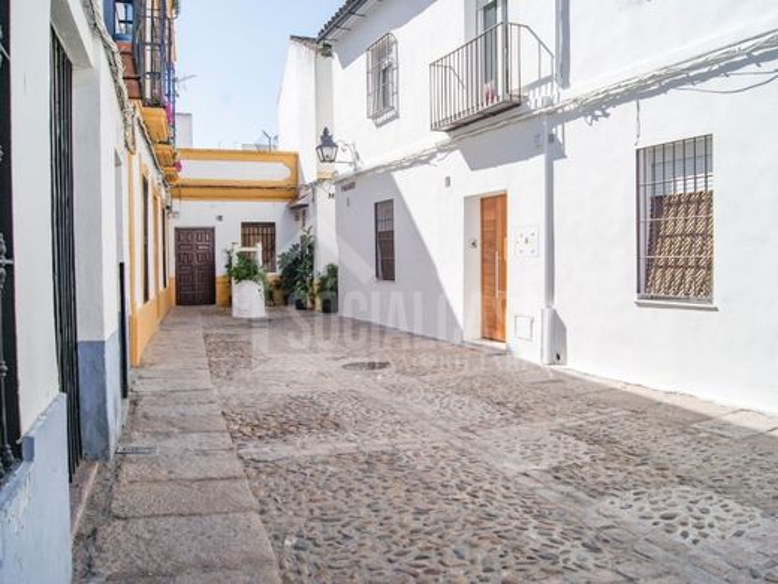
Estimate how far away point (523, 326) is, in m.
8.984
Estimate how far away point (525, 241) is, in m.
8.867
